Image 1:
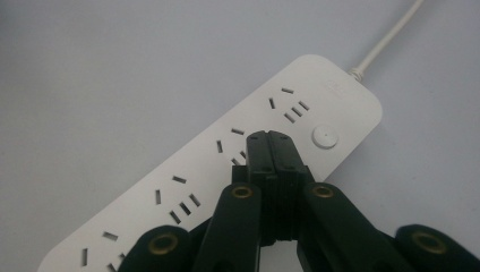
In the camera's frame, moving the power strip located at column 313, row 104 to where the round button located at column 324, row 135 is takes 0.004 m to the right, 0.019 m down and 0.010 m back.
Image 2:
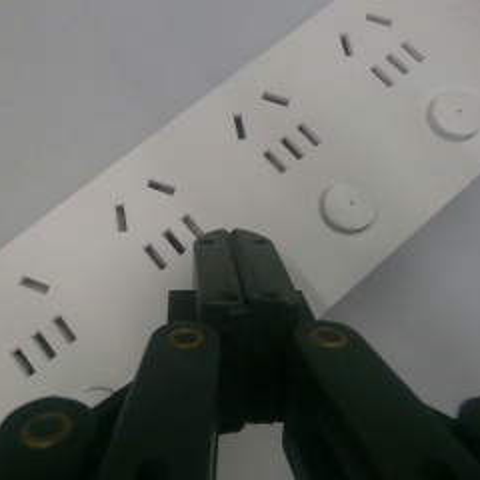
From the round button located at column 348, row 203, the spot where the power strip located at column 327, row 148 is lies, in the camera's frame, 0.004 m to the left, 0.015 m up and 0.005 m forward.
